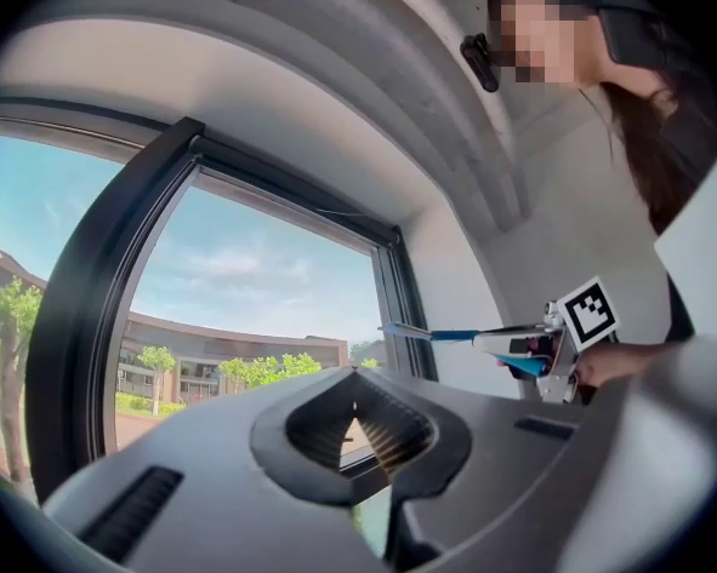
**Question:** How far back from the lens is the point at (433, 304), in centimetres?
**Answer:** 65.6 cm.

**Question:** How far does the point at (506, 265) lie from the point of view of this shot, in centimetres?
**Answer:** 127.1 cm.

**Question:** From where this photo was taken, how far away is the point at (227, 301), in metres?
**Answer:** 0.465 m.

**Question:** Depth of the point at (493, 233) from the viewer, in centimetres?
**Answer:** 132.6 cm.

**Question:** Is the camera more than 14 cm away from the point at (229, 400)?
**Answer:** No.

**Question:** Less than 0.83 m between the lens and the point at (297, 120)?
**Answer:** Yes.

